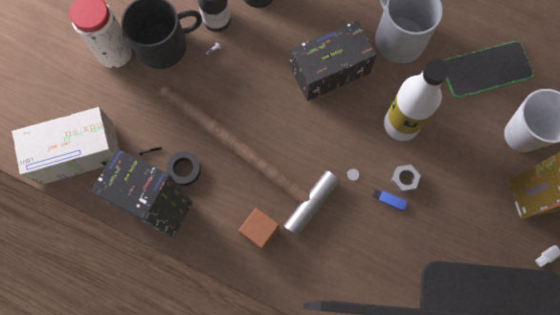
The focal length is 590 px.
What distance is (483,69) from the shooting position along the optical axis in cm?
98.8

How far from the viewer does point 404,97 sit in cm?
83.0

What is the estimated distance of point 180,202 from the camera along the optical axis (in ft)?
2.834

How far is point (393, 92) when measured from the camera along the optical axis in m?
0.987

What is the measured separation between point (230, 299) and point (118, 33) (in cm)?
81.4

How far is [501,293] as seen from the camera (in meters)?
0.898

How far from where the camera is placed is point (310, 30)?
1016mm

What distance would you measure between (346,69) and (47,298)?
40.35 inches

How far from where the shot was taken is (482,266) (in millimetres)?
908

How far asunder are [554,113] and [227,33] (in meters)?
0.550

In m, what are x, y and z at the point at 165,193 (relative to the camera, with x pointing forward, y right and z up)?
(0.766, -0.147, -0.046)

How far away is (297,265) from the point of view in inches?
36.19

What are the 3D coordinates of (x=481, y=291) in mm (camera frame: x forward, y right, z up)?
(899, 305, -203)

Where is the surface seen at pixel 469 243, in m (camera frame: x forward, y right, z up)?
(0.926, 0.297, -0.135)

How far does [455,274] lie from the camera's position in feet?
2.970

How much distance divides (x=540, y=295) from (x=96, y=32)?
77.4 centimetres

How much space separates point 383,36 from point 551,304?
488 millimetres
